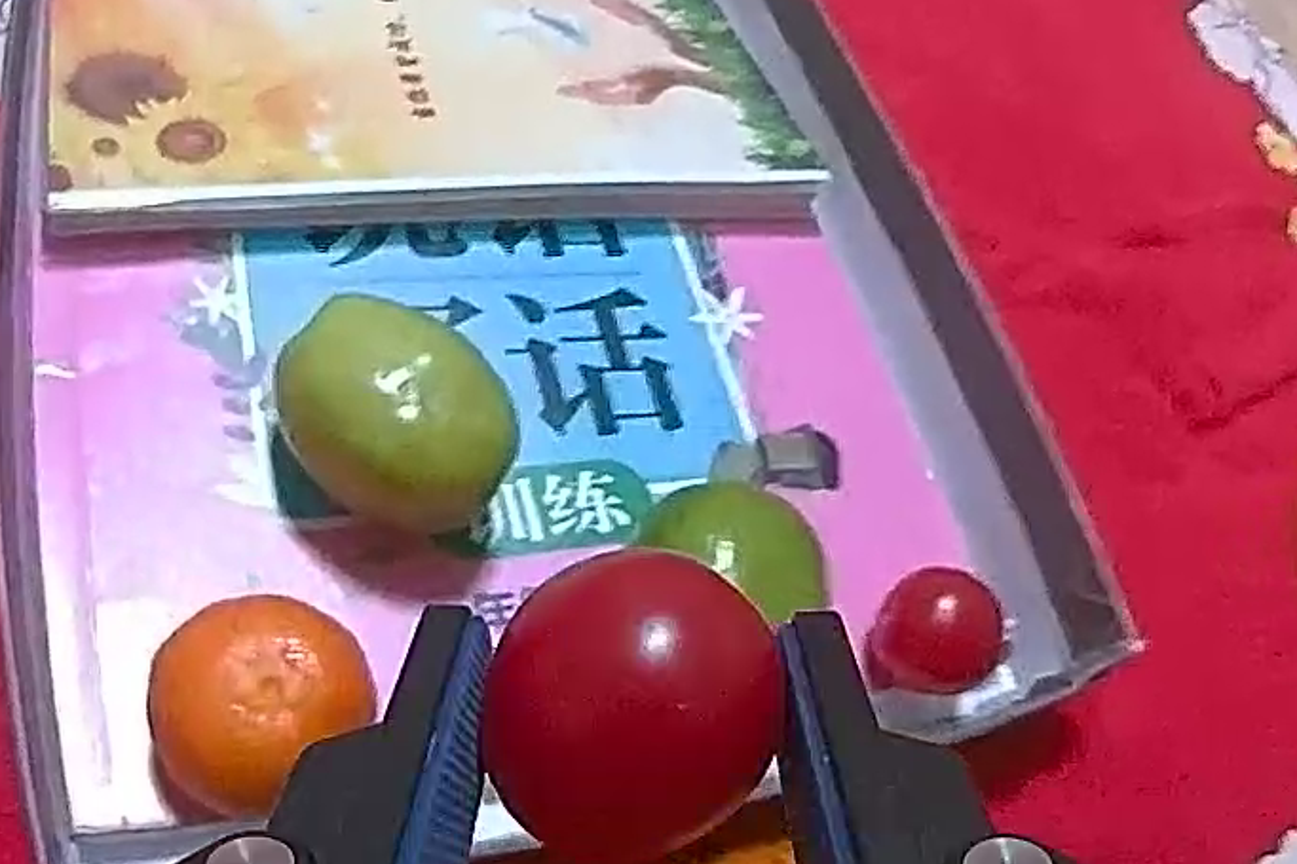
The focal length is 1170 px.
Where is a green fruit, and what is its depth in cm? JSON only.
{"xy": [397, 416], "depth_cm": 21.0}
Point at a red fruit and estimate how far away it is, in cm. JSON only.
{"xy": [629, 724], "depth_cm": 10.3}
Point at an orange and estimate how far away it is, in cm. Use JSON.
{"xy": [261, 673], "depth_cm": 17.4}
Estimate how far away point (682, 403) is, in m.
0.276
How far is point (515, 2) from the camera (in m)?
0.328
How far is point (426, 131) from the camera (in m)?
0.282
